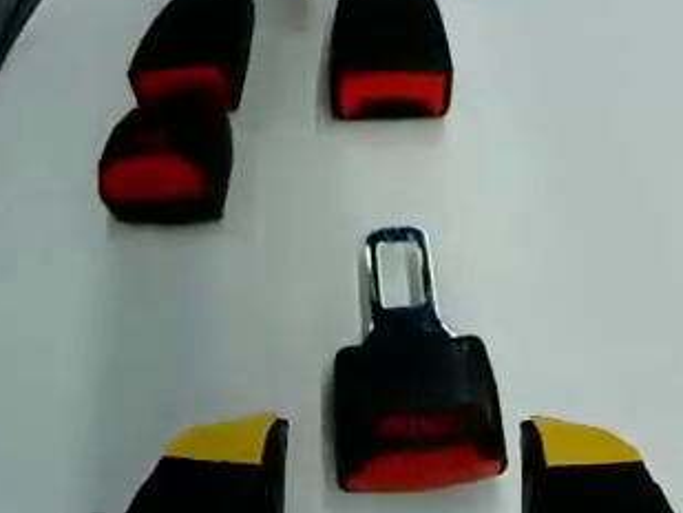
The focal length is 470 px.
The range from the camera to pixel (518, 270) is 0.170 m.
Along the camera's viewing axis, pixel (242, 25) is 0.200 m out.
Seen from the camera, pixel (180, 191) lies at a depth of 0.169 m.
Along the camera's viewing axis, pixel (131, 326) is 0.173 m out.
The depth of pixel (226, 248) is 0.182 m.
